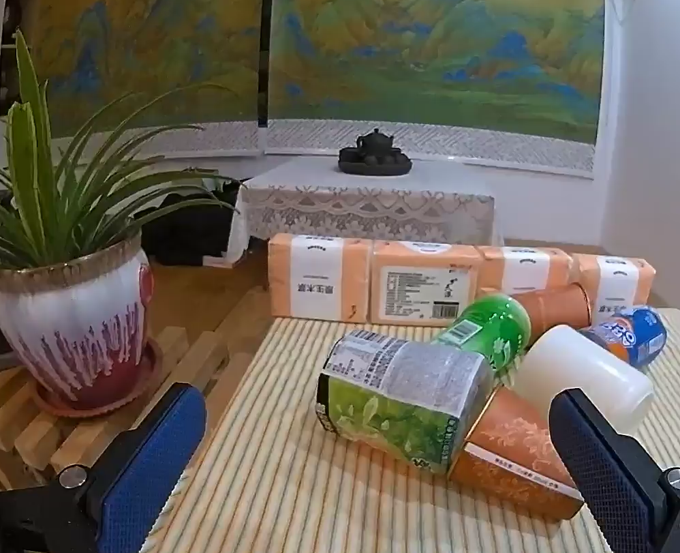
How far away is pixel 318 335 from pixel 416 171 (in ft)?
3.482

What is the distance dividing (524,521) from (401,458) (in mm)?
93

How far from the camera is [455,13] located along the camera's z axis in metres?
1.443

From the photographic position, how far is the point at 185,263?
4.669 feet

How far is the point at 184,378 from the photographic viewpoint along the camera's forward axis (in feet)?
1.302

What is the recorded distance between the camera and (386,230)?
3.679 ft

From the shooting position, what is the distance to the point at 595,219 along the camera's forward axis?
167.3cm

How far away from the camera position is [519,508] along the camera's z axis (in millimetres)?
225

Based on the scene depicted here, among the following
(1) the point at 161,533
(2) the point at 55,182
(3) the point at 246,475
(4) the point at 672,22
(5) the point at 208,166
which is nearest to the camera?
(1) the point at 161,533

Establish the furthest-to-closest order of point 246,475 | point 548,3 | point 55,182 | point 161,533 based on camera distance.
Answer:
point 548,3
point 55,182
point 246,475
point 161,533

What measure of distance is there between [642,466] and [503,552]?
0.619ft

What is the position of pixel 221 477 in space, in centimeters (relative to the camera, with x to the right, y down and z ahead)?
(-8.3, 13.7, 25.6)

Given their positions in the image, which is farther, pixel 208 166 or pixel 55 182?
pixel 208 166

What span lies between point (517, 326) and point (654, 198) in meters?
1.388

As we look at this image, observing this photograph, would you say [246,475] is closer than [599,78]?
Yes

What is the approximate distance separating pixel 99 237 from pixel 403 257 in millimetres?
297

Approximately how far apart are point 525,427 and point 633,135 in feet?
5.664

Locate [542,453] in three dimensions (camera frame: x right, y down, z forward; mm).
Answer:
(113, 103, 204)

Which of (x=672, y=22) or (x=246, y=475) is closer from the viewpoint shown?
(x=246, y=475)

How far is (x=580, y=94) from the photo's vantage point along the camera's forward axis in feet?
4.845

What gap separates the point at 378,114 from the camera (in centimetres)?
167.2

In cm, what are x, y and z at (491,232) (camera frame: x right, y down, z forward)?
(40.5, -11.6, 106.5)

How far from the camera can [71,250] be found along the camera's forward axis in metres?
0.301
